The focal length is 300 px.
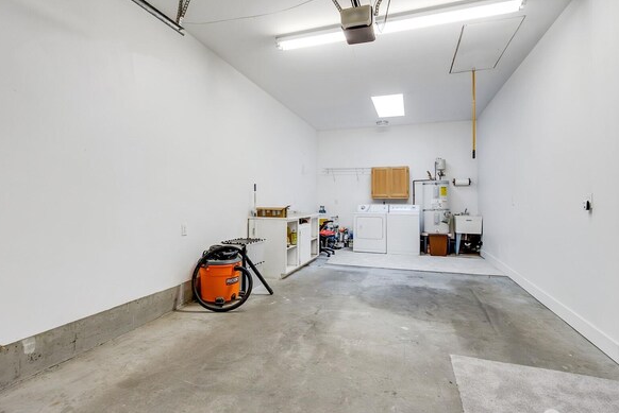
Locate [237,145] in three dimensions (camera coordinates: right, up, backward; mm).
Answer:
(-1064, 891, -4431)

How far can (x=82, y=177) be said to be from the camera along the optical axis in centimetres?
225

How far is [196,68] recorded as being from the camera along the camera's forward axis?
354 cm

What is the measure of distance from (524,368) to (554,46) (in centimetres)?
320

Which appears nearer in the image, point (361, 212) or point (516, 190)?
point (516, 190)

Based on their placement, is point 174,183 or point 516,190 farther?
point 516,190

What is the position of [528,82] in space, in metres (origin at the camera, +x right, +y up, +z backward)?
(2.78, 1.59, -4.00)

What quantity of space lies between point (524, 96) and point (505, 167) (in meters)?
1.23

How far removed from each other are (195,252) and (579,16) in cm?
440

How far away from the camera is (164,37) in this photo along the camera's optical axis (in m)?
3.06

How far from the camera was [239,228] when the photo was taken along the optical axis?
4467mm

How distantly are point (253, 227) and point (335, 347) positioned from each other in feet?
8.63

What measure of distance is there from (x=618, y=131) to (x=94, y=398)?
387 cm

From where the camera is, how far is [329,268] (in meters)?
5.32

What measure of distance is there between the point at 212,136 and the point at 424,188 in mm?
5404

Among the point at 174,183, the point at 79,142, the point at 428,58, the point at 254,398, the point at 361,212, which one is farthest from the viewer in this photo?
the point at 361,212

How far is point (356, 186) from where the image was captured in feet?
26.4

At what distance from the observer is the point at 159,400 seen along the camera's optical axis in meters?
1.72

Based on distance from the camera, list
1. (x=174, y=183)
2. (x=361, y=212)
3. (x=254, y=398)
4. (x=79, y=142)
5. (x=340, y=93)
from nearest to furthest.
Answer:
(x=254, y=398), (x=79, y=142), (x=174, y=183), (x=340, y=93), (x=361, y=212)

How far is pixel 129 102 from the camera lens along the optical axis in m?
2.66

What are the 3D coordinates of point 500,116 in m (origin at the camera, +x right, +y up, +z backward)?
(3.18, 1.51, -5.21)

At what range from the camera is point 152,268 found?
9.50 ft

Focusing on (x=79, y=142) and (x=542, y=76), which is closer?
(x=79, y=142)
